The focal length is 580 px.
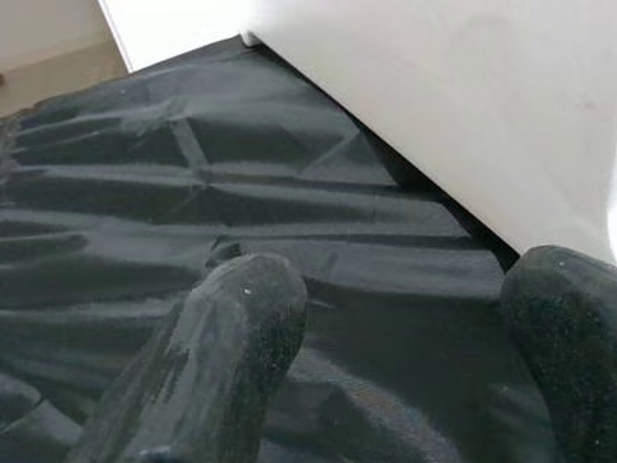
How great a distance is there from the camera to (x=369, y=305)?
0.229m

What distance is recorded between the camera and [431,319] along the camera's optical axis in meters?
0.215

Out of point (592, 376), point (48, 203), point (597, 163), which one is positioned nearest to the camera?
point (592, 376)

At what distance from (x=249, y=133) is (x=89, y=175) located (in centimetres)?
11.0

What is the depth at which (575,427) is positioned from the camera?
7.6 centimetres

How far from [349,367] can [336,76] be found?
0.685 ft

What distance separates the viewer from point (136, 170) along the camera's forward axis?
0.385 meters

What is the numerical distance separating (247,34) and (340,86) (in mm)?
227

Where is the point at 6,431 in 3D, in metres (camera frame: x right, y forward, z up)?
(-0.112, 0.219, -0.074)

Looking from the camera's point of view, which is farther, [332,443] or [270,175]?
[270,175]

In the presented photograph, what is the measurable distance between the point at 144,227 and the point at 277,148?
0.095 meters

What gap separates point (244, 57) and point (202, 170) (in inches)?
7.57

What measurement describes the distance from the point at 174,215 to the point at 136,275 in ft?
0.171

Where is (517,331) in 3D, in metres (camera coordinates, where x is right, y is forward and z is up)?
(0.036, 0.097, -0.017)

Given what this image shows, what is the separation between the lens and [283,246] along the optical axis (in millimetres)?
278

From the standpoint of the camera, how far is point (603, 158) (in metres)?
0.152

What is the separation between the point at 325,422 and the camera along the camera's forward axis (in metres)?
0.186

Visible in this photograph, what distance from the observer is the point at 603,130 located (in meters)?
0.148

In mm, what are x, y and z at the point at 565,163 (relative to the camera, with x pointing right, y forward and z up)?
(77, 167, 21)

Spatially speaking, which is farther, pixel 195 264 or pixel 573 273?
pixel 195 264

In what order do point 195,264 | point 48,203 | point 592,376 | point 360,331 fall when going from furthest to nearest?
point 48,203, point 195,264, point 360,331, point 592,376

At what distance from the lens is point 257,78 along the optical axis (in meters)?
0.469

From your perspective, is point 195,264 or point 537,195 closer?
point 537,195
